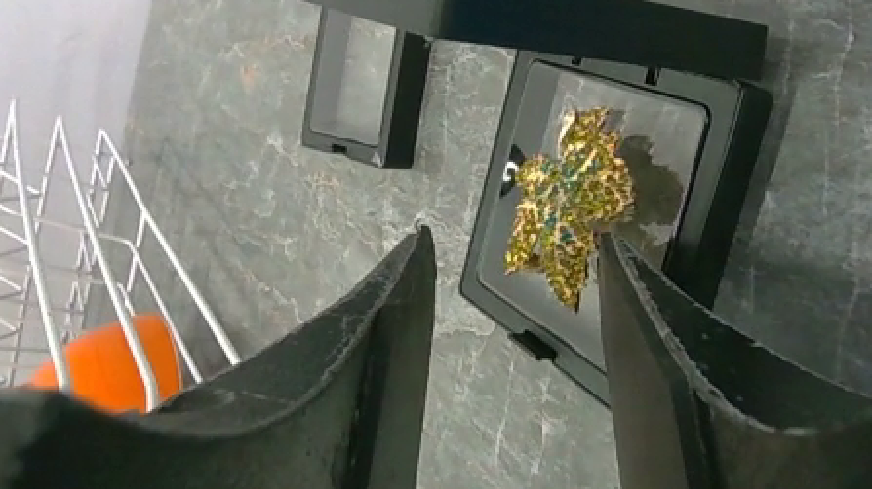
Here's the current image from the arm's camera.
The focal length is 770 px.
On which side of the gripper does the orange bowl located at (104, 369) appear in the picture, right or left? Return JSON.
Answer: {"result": "left"}
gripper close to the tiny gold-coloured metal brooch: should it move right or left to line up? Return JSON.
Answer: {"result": "right"}
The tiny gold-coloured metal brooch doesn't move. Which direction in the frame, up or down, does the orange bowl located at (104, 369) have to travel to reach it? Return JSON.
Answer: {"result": "up"}
